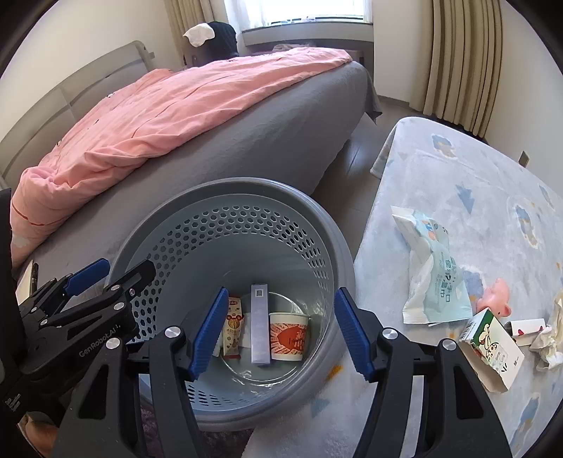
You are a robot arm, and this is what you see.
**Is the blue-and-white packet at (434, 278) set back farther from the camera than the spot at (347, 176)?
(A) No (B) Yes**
A

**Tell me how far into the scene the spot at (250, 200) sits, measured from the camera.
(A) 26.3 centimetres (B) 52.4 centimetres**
A

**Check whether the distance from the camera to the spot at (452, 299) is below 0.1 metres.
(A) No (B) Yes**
A

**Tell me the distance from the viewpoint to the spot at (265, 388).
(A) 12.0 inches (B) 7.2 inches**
A

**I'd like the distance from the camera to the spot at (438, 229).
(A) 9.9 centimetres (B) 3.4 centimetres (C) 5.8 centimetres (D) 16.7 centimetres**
D

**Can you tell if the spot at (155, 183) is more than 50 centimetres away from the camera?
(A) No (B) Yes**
A

